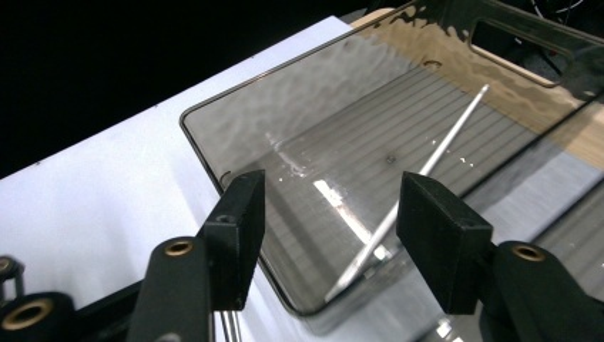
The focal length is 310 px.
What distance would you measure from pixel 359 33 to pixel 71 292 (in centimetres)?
29.8

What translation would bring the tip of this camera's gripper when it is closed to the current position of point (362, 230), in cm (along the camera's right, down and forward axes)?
(3.5, 3.6, 11.3)

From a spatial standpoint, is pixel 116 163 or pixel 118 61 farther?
pixel 118 61

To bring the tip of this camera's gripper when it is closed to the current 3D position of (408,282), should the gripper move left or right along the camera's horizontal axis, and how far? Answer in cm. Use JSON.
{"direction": "right", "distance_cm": 6.0}

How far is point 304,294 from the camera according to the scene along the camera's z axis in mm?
205

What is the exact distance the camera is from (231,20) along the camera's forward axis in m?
0.468

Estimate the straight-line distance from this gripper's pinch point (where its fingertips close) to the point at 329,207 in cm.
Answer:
13.0

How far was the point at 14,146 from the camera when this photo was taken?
1.146 ft

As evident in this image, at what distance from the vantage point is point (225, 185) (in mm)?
262

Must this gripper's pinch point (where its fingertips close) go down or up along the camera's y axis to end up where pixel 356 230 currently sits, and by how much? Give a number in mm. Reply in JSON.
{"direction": "down", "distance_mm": 37}

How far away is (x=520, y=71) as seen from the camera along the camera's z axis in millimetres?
258

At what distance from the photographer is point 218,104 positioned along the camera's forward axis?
220 mm

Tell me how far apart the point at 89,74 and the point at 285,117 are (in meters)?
0.279

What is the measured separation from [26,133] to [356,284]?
0.414 meters

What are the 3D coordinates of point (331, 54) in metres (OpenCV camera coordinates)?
(0.024, -0.094, 0.250)

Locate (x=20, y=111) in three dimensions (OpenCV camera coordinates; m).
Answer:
(-0.311, -0.065, 0.340)

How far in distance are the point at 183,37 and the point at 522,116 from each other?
422 mm

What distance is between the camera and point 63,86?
36.0cm

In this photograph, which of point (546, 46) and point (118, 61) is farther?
point (118, 61)

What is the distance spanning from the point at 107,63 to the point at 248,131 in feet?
0.859

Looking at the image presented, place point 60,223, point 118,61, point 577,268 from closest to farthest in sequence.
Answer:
point 577,268, point 60,223, point 118,61

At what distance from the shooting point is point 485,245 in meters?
0.072

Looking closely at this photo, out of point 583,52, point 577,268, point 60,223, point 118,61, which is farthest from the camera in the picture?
point 118,61

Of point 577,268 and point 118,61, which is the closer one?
point 577,268

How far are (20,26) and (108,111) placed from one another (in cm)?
12.0

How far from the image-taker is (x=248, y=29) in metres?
0.492

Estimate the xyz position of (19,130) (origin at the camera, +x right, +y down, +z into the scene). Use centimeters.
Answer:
(-31.7, -4.6, 34.6)
